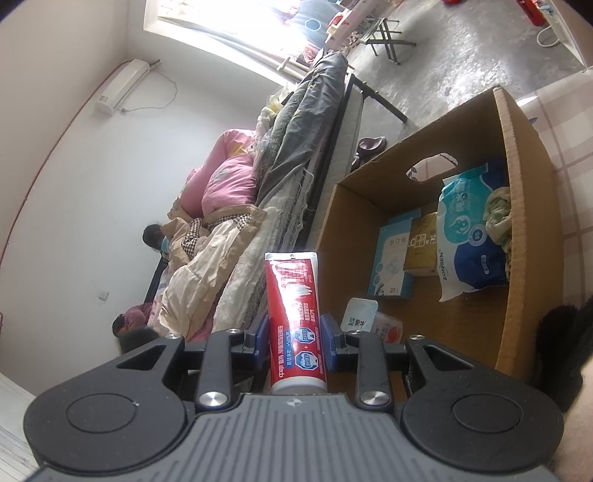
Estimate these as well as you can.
Depth reading at the surface at column 355, row 108? (Unit: inches)
=> about 42.0 in
Depth reading at the yogurt cup at column 361, row 313? (Unit: inches)
=> about 12.0 in
Depth-wise, which is further back, the red toothpaste tube at column 297, row 315 or the surface at column 240, row 140?
=> the surface at column 240, row 140
Can you tell how far the box at column 519, row 237 is from the camera? (Unit: inches)
=> about 4.5 in
I want to know how far the surface at column 349, row 252 is from the camera. (Unit: inches)
=> about 14.7 in
the depth at the surface at column 378, row 251? (Unit: inches)
=> about 15.0 in
